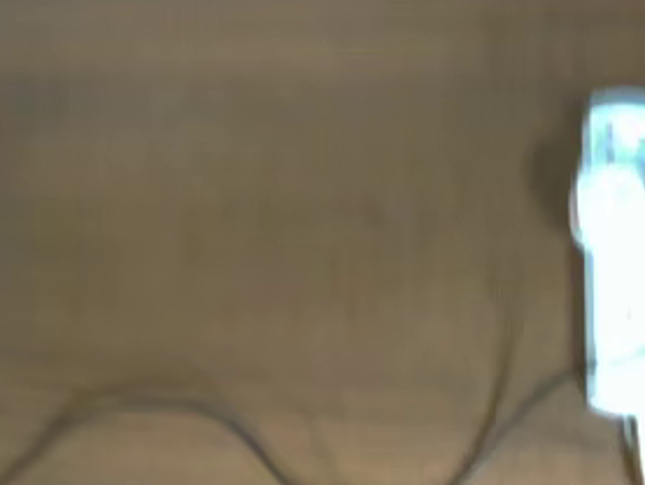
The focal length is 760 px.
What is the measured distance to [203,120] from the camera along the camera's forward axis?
1.892ft

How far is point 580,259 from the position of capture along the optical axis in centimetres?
51.8

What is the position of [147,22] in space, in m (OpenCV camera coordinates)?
(-0.139, -0.174, 0.613)

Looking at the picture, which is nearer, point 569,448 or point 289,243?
point 569,448

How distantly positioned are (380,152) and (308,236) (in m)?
0.083

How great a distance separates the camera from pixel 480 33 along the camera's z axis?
590 mm

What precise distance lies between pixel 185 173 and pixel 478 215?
214mm

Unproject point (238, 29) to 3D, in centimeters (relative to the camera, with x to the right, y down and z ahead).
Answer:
(-6.6, -16.5, 60.4)

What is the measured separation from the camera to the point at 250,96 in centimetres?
58.1

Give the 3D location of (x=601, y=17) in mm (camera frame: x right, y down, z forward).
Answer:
(210, -168, 588)

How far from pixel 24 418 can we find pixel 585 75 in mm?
468

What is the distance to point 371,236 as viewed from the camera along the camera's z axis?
534mm

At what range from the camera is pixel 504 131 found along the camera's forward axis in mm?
557

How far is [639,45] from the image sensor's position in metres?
0.578

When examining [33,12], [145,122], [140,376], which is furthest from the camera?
[33,12]

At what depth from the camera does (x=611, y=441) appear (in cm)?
47.3

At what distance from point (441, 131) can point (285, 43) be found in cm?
14.1

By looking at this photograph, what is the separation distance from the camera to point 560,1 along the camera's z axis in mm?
596

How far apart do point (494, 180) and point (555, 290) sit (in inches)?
3.51

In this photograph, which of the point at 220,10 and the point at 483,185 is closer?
the point at 483,185

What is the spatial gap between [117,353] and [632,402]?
13.30 inches

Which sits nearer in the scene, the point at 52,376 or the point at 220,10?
the point at 52,376

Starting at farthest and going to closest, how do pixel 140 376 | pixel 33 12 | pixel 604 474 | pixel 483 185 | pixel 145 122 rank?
pixel 33 12 → pixel 145 122 → pixel 483 185 → pixel 140 376 → pixel 604 474
